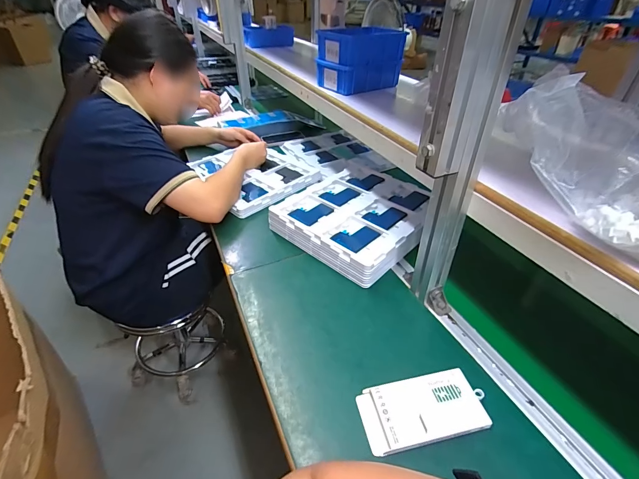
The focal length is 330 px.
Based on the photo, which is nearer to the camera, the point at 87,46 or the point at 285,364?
the point at 285,364

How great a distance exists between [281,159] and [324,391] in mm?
715

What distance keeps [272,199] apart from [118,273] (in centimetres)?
41.6

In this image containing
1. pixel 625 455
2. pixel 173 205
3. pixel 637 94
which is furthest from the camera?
pixel 173 205

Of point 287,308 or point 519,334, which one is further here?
point 519,334

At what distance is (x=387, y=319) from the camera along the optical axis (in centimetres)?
54.3

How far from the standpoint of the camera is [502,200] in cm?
43.2

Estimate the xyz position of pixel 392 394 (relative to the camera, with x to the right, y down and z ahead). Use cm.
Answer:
(9.8, 20.7, 44.0)

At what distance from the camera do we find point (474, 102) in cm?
37.6

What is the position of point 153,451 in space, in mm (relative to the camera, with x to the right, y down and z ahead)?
(-546, 698, 1088)

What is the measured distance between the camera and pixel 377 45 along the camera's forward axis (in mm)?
749

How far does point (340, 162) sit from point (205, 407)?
3.122ft

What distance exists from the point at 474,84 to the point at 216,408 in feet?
3.97

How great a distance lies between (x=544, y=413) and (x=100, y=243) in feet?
2.97

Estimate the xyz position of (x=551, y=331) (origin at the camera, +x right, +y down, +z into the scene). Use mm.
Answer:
(469, 187, 666)

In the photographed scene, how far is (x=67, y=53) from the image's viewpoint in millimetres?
1201

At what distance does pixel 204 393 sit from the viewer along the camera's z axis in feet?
3.83

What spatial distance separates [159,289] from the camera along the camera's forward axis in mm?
867

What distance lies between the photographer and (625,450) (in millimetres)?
400

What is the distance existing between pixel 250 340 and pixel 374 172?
1.784 feet

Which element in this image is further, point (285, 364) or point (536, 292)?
point (536, 292)

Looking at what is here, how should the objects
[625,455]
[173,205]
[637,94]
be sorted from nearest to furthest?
[625,455] → [637,94] → [173,205]

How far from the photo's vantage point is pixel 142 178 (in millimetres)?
742
